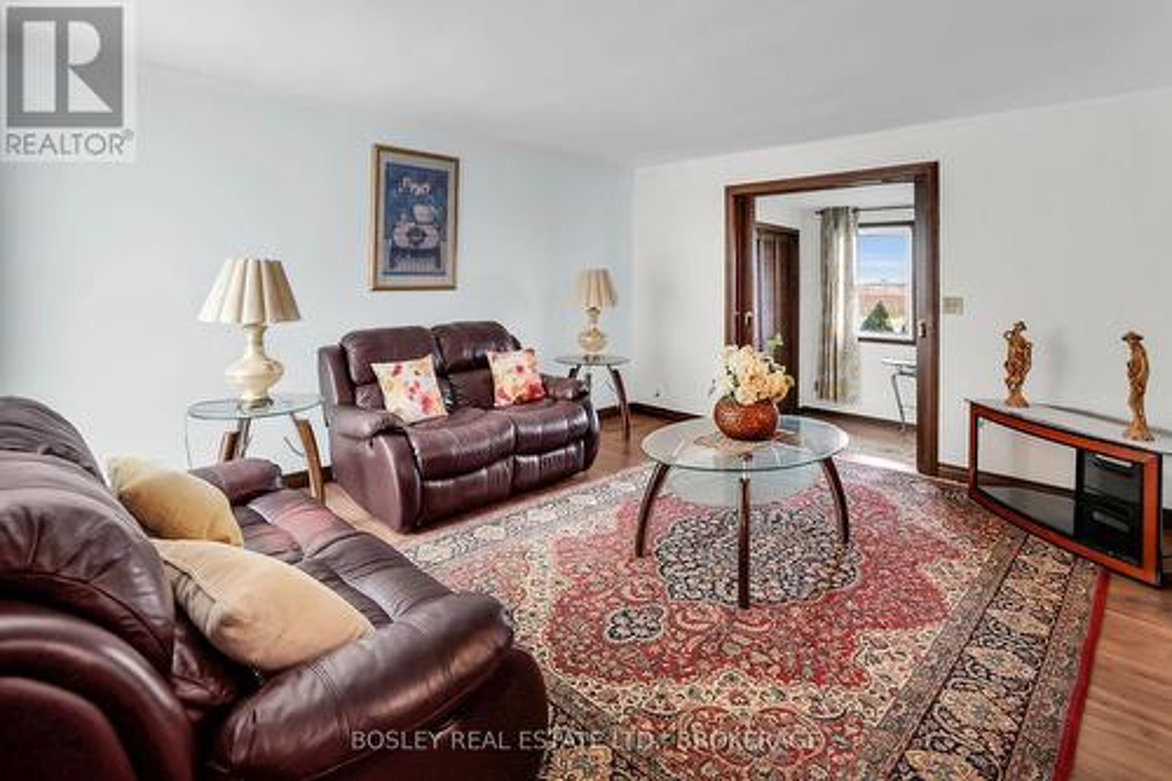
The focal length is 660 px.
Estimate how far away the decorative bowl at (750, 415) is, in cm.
301.8
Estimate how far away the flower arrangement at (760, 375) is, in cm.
296.7
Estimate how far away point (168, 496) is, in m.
1.800
